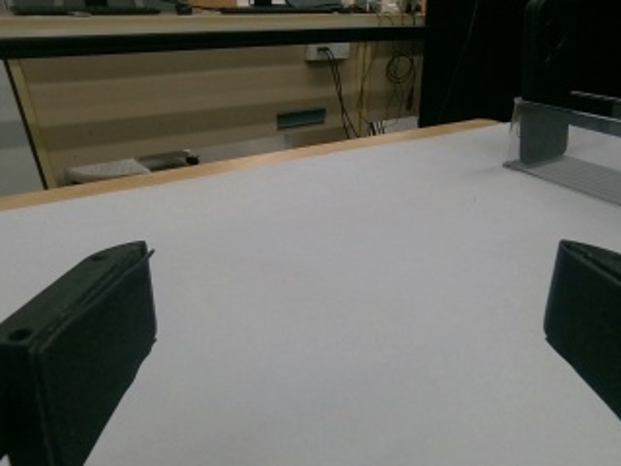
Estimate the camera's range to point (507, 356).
Close to 21.8 centimetres.
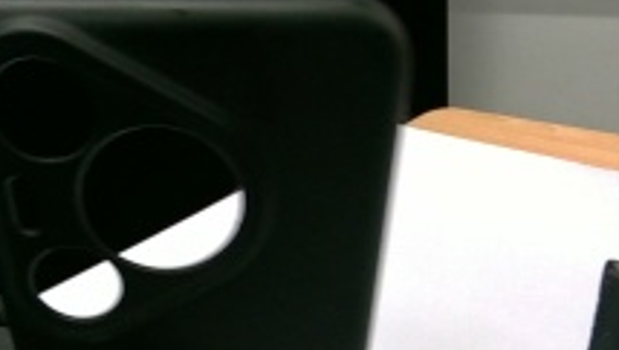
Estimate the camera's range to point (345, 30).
Close to 9.9 centimetres.
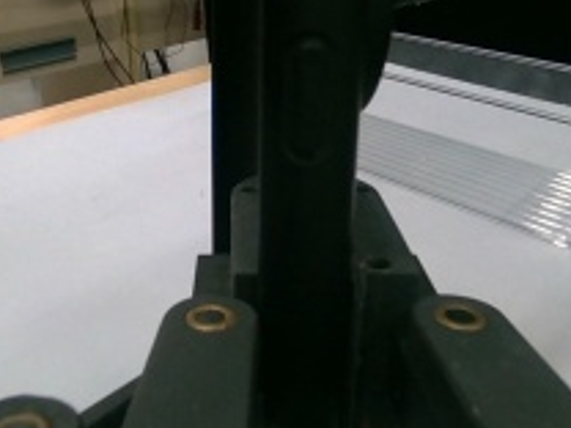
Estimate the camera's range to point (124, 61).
Close to 167.5 centimetres.
